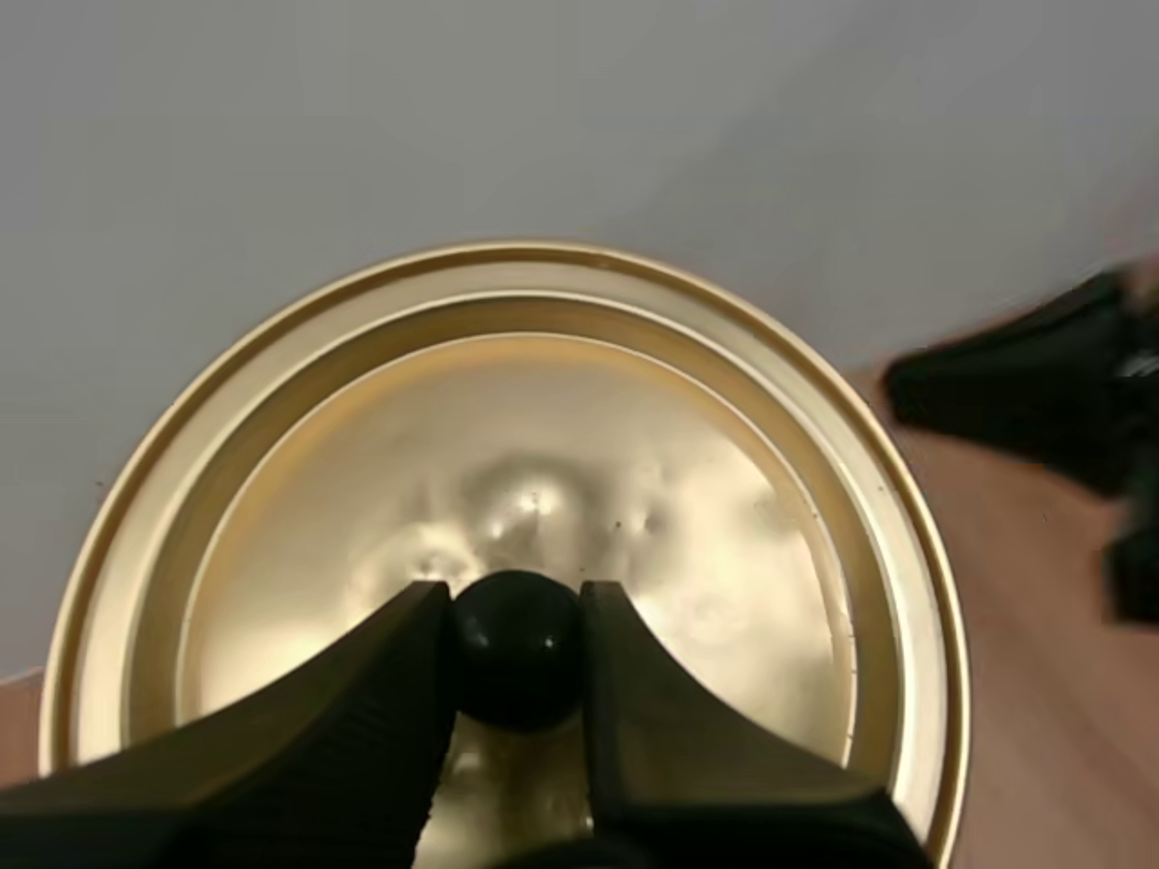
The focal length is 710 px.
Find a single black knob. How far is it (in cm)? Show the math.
Position in the image: (518, 650)
Edges: (516, 571), (516, 730)
Apparent size = 730 - 571 = 159 px
Real size ~ 2.6 cm
Depth = focal length * real size / apparent size = 710 * 2.6 / 159 = 11.6 cm
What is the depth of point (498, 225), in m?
0.258
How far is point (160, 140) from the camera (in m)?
0.183
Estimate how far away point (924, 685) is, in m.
0.132
